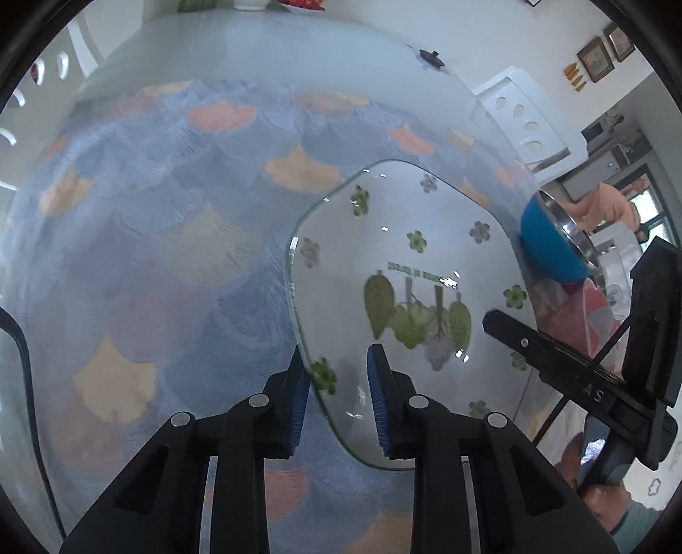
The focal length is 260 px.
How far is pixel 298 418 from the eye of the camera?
0.081 meters

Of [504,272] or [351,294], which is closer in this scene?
[351,294]

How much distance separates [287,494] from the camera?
103mm

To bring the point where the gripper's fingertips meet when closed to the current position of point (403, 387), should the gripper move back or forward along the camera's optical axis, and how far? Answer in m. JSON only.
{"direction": "back", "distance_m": 0.043}

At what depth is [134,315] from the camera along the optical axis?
0.348 feet

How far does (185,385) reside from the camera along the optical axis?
10.6 centimetres

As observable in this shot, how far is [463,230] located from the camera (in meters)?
0.183

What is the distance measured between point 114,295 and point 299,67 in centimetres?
30.7

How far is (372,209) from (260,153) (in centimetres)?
9.3

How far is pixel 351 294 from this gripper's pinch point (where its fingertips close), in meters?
0.034

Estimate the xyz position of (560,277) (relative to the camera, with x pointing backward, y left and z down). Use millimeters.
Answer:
(-206, -238, -8)

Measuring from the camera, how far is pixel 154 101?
14.9 cm

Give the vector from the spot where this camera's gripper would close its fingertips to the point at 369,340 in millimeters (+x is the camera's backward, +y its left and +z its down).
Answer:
(-16, -18, -3)

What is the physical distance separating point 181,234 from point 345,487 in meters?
0.171

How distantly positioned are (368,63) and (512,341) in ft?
1.412

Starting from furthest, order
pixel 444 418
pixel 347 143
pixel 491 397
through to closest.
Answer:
1. pixel 347 143
2. pixel 491 397
3. pixel 444 418

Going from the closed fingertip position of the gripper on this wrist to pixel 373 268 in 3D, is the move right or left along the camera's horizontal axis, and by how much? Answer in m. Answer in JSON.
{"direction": "right", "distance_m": 0.022}

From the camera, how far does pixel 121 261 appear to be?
0.362ft

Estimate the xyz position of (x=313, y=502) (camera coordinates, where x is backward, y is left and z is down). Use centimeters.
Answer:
(-10.6, 1.3, 11.8)

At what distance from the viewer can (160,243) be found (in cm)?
12.3

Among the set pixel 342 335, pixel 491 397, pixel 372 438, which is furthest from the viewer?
pixel 491 397

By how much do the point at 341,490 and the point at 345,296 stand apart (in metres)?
0.111

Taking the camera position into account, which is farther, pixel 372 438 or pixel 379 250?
pixel 379 250

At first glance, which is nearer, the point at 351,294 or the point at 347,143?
the point at 351,294

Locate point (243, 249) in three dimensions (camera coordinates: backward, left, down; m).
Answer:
(-0.140, 0.054, -0.020)

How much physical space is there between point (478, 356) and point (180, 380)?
195mm

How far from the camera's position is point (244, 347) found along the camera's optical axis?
0.124m
